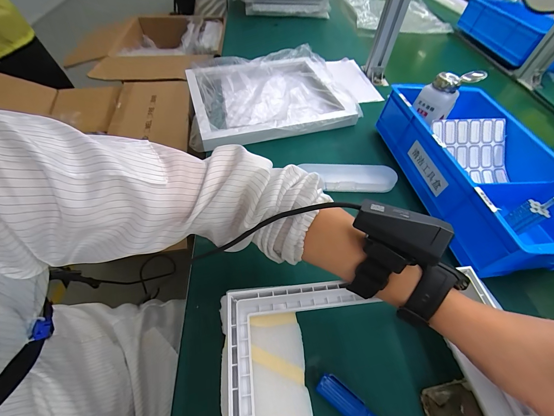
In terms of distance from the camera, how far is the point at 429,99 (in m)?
0.432

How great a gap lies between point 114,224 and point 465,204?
40.3 centimetres

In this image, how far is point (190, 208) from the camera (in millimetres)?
231

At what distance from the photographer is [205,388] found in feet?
0.928

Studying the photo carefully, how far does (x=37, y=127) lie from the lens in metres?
0.180

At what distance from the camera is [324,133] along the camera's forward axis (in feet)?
1.722

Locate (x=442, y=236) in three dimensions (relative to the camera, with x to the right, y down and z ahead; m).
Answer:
(0.125, 0.022, 0.192)

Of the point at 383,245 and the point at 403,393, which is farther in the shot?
the point at 403,393

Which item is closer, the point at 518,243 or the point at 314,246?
the point at 314,246

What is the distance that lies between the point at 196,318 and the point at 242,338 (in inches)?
3.35

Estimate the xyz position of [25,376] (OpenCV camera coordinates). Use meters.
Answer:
(-0.238, 0.160, 0.241)

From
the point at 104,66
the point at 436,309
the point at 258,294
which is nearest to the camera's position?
the point at 436,309

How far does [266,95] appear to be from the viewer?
582mm

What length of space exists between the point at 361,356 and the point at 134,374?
326mm

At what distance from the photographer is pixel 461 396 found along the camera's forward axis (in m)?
0.247

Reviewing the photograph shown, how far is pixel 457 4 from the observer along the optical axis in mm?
1110

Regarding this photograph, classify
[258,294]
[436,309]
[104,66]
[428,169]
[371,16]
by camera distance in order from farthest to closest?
[104,66] > [371,16] > [428,169] > [258,294] > [436,309]

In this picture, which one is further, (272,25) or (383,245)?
(272,25)

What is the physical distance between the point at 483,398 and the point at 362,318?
0.398 feet

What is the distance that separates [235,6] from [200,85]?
0.680 metres

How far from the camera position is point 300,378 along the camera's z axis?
0.800 ft

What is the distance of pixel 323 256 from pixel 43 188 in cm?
22.3

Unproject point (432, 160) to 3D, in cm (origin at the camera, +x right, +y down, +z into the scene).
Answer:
(23.7, -7.3, 38.7)
